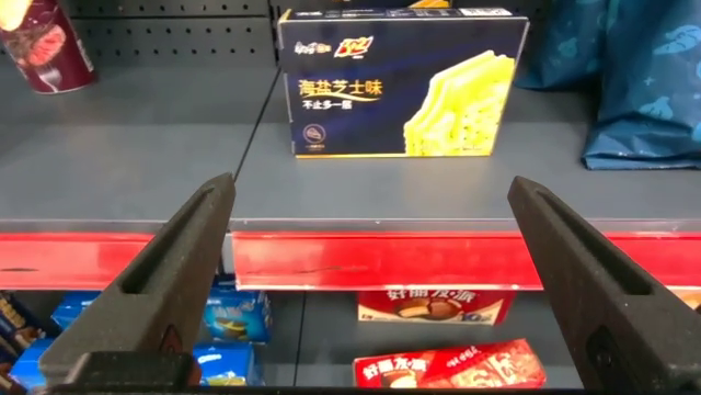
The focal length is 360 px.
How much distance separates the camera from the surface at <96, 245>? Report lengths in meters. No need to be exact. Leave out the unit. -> 0.25
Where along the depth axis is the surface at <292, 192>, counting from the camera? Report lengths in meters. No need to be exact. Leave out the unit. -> 0.27
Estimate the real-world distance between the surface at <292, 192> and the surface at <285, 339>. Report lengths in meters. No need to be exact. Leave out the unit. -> 0.44
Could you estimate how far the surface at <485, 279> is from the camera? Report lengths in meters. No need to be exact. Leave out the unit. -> 0.25
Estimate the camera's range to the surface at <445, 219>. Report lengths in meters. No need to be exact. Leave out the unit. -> 0.25
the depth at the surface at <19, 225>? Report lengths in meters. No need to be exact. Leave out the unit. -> 0.25
